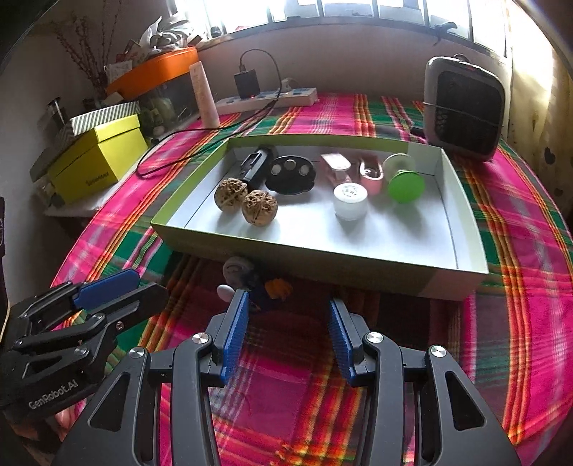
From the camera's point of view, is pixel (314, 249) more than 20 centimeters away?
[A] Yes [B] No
B
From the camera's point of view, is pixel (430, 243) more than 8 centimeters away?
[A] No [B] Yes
B
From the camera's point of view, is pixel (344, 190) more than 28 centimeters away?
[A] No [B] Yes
A
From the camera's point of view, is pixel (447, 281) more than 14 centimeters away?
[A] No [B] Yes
A
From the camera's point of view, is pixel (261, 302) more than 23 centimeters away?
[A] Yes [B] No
B
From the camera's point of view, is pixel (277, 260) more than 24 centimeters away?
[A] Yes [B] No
B
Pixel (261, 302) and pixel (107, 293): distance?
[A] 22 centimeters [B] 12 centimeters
B
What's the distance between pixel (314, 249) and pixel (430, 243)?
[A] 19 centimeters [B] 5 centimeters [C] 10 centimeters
C
